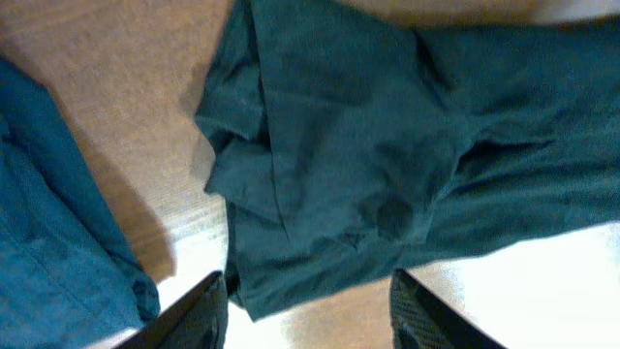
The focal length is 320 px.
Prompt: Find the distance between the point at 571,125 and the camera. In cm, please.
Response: 20.9

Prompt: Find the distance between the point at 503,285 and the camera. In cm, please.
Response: 28.6

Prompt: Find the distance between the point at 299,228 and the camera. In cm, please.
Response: 23.6

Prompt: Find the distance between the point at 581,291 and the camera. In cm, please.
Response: 29.4

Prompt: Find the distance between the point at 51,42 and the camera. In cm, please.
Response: 18.6

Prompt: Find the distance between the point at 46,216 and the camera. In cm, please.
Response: 19.3

